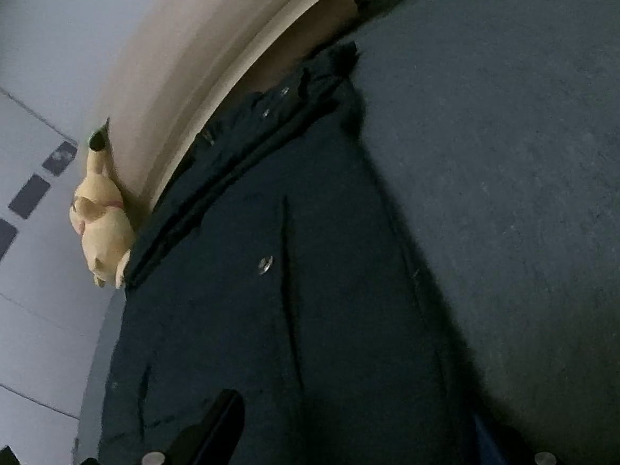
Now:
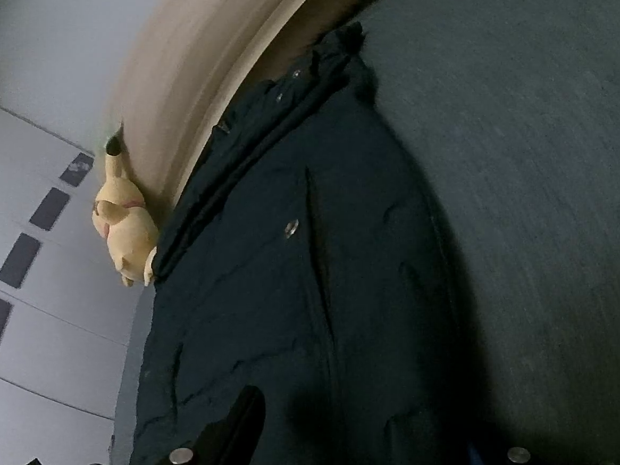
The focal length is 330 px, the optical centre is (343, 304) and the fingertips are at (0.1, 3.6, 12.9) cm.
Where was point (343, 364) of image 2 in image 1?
[311, 414]
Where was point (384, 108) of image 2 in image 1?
[369, 143]
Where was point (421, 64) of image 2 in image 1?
[412, 97]
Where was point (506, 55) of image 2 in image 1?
[502, 99]
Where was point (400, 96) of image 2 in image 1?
[387, 131]
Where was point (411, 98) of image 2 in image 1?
[398, 135]
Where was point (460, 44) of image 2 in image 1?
[454, 80]
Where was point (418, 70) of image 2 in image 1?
[408, 104]
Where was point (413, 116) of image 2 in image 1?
[397, 155]
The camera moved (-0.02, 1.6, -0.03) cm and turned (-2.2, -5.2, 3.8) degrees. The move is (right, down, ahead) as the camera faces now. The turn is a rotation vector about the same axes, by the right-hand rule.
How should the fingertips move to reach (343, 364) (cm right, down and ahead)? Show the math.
Match in image 1: (311, 414)
Lens distortion: too large to triangulate
Depth by eye ~ 13.9 cm
Right of the camera = (x - centre x) * depth / focal length = (343 - 343) * 13.9 / 330 = 0.0 cm
Down from the camera = (y - centre y) * depth / focal length = (364 - 304) * 13.9 / 330 = 2.5 cm
Offset = (right, down, depth) - fingertips = (0.0, 2.5, 13.9) - (0.1, 3.6, 12.9) = (-0.1, -1.1, 1.0) cm
Would the fingertips close on that exact spot? maybe
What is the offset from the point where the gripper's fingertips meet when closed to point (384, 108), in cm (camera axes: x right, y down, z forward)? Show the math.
Match in image 1: (369, 143)
Lens distortion: too large to triangulate
Depth by eye ~ 20.4 cm
Right of the camera ~ 3.0 cm
Down from the camera ~ -13.9 cm
Offset = (right, down, depth) - fingertips = (3.0, -13.9, 20.4) - (0.1, 3.6, 12.9) = (2.9, -17.5, 7.5) cm
Would the fingertips close on that exact spot? no
